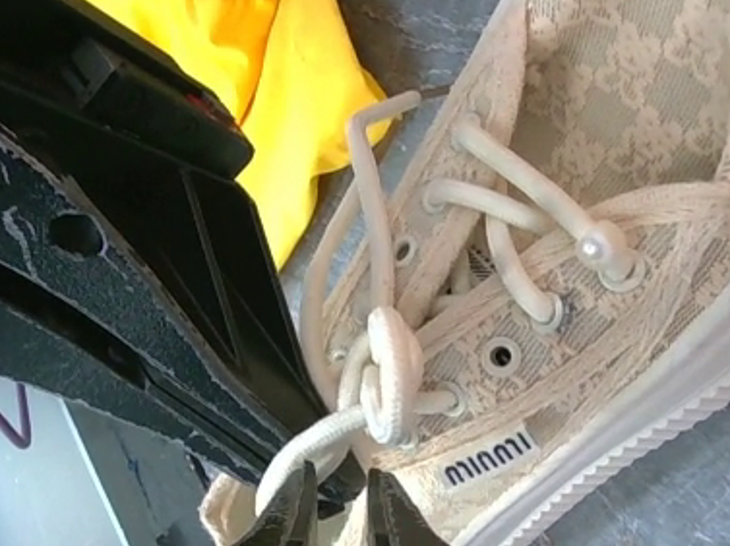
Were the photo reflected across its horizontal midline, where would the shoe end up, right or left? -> Right
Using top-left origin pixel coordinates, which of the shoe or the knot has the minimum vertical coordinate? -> The shoe
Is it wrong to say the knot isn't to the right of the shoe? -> No
